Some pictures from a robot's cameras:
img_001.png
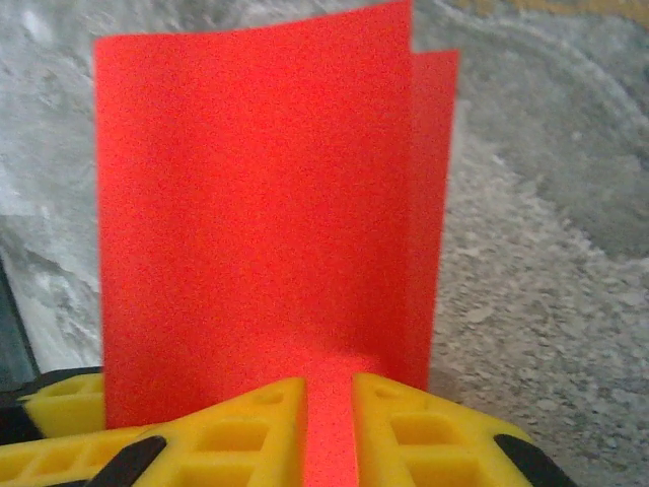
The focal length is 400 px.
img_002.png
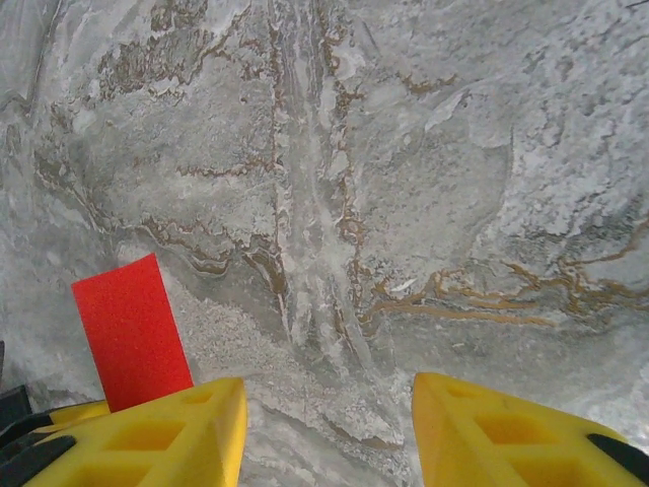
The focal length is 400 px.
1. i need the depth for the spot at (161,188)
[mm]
It's roughly 226 mm from the lens.
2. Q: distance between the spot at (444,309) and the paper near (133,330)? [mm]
213 mm or so.
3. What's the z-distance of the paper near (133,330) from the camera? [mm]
259 mm from the camera.
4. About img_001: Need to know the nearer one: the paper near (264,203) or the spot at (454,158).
The spot at (454,158) is nearer the lens.
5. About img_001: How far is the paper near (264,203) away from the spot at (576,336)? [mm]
approx 73 mm
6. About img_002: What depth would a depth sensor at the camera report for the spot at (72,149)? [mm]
294 mm from the camera.
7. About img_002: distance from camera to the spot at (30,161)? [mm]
357 mm, roughly.
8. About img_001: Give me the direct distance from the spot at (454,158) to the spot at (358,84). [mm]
About 25 mm, straight-line.
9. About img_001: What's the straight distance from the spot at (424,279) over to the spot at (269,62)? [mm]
About 61 mm apart.
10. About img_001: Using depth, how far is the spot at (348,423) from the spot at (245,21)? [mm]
Somewhere around 107 mm.
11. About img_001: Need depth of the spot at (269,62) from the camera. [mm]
It's roughly 93 mm from the lens.
